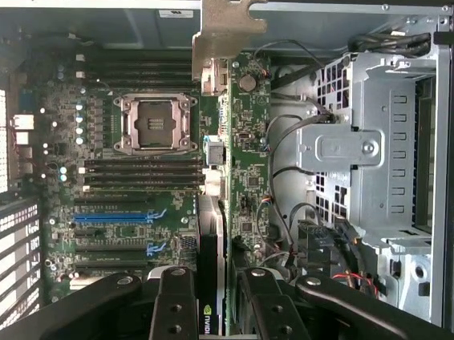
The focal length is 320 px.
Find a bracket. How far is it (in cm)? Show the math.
Position in the image: (328, 147)
Edge pixels: (297, 147), (380, 147)
Apparent span = 380 - 297 = 83 px
True span: about 8.5 cm
Distance from the camera = focal length * true span / apparent span = 320 * 8.5 / 83 = 32.8 cm
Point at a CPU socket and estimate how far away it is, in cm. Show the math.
Position in the image: (155, 126)
Edge pixels: (121, 124), (189, 124)
Apparent span = 189 - 121 = 68 px
True span: about 8.3 cm
Distance from the camera = focal length * true span / apparent span = 320 * 8.3 / 68 = 39.1 cm
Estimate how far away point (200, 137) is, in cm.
39.4
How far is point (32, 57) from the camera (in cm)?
37.8
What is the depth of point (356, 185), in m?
0.32
